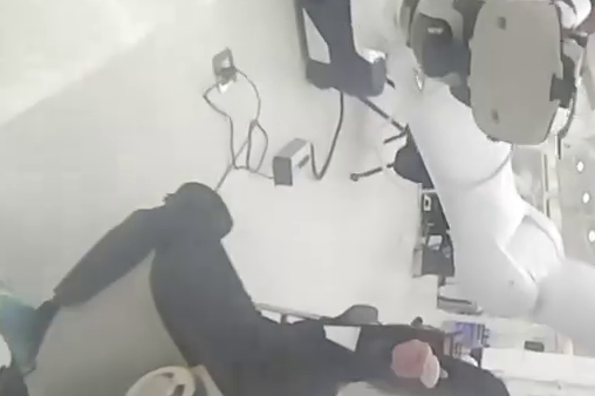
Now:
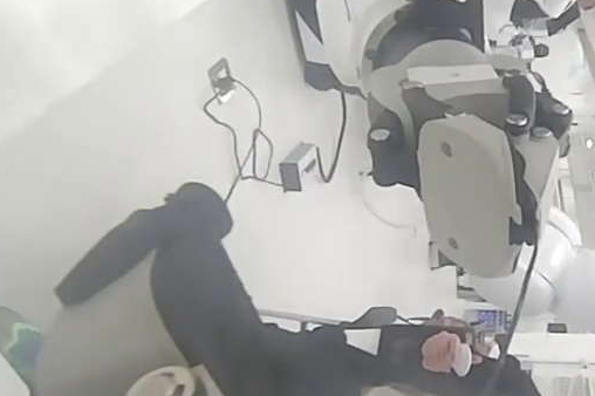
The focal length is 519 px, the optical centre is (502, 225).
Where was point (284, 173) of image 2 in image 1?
[276, 167]
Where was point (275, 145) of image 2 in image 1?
[271, 138]
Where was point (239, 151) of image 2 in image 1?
[235, 141]
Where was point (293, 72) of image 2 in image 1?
[295, 67]
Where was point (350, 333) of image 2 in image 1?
[330, 328]
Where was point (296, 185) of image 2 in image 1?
[288, 179]
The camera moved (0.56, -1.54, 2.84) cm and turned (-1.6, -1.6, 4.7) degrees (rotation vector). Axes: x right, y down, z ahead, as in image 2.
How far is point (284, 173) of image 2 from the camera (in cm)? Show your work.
In image 1: (276, 167)
Lens distortion: small
With the camera's turn undone = (276, 167) rotated by (1.6, 1.6, -4.7) degrees = (288, 171)
Shift in x = 288 - 284 = 4 px, too small to triangulate
Estimated depth ≈ 216.1 cm
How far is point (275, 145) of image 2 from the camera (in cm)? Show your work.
In image 1: (271, 138)
Lens distortion: small
With the camera's turn undone = (271, 138) rotated by (1.6, 1.6, -4.7) degrees = (280, 143)
Shift in x = 280 - 275 = 5 px, too small to triangulate
Estimated depth ≈ 210.1 cm
